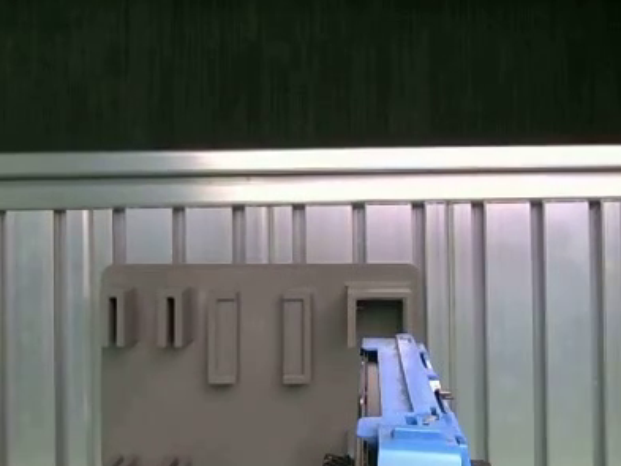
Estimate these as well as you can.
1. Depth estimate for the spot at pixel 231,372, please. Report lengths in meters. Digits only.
0.405
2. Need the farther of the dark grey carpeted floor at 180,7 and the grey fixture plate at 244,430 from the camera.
dark grey carpeted floor
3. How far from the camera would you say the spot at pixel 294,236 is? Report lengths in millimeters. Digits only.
418
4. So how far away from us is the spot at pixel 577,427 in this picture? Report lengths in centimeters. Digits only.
40.7
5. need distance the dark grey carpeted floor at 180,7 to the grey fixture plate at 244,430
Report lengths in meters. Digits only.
1.048
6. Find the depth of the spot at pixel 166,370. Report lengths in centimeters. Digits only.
41.4
